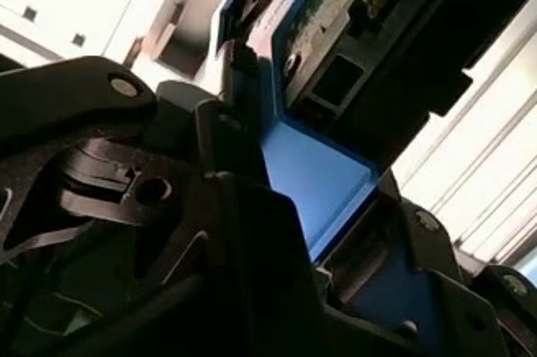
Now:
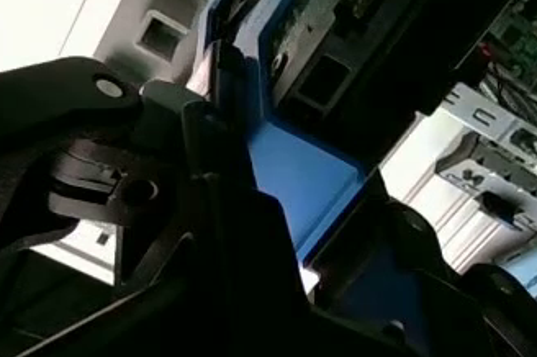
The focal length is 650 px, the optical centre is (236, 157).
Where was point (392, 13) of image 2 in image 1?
moved
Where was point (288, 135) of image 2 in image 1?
moved
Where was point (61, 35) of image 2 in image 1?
out of view
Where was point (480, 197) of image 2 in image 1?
out of view
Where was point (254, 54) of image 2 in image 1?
moved
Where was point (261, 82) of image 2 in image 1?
moved
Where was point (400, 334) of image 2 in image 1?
on the gripper
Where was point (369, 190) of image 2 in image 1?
moved
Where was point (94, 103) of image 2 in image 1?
on the gripper
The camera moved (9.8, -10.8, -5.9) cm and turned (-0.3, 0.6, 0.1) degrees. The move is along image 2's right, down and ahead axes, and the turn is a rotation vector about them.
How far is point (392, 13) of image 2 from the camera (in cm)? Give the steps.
Match in image 1: it moved, so can't triangulate
Depth ~ 12.4 cm
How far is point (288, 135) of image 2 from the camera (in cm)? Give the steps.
Match in image 1: it moved, so can't triangulate
Depth ~ 12.9 cm
